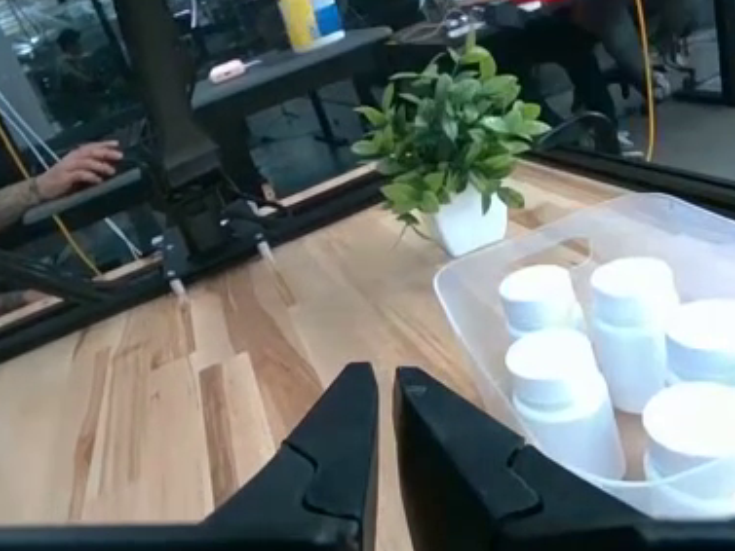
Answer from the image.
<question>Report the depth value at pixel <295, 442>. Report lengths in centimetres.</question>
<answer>7.5 centimetres</answer>
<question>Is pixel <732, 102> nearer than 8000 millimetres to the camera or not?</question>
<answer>Yes</answer>
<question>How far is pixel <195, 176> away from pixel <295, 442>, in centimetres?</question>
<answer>62.5 centimetres</answer>
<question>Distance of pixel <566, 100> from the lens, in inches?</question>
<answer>127.6 inches</answer>
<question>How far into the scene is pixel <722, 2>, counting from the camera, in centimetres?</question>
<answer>306.0 centimetres</answer>
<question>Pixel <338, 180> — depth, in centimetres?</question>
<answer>89.3 centimetres</answer>
